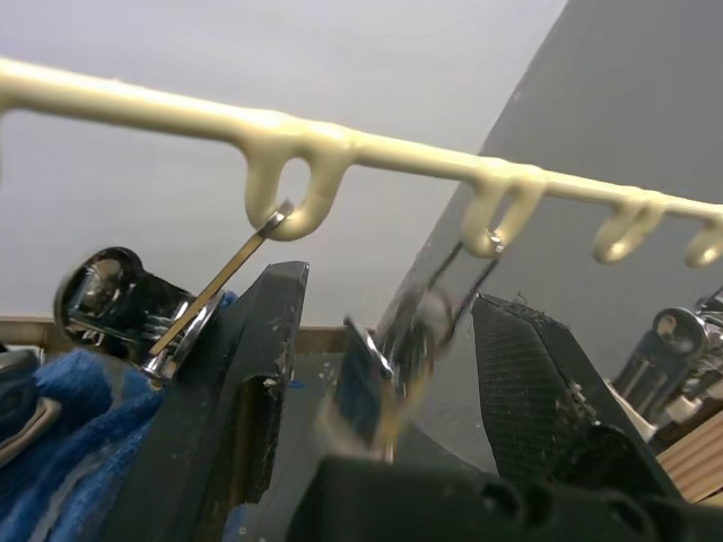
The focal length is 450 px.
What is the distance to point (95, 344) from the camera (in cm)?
7.5

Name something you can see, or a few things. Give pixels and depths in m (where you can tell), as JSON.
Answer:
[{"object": "blue sock", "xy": [68, 452], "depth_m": 0.103}, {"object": "free metal clip", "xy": [400, 338]}]

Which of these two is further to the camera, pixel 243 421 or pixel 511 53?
pixel 511 53

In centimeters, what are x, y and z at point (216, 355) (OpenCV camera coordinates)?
(-2.2, 1.2, 6.7)

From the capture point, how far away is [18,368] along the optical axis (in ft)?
0.36

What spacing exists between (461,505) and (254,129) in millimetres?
58

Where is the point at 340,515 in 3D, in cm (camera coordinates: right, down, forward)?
(-0.2, 2.2, 4.1)

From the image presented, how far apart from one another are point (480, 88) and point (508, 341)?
89.5 cm

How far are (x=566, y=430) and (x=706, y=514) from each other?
1.8 centimetres

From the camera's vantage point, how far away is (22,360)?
0.358 feet

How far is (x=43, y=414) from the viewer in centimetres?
10.0

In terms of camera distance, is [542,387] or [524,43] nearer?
[542,387]

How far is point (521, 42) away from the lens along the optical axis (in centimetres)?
84.9

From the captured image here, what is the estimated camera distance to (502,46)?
83.7cm

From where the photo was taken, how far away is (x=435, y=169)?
0.09 meters

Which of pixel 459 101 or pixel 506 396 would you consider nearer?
pixel 506 396

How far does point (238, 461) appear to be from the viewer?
0.208 feet
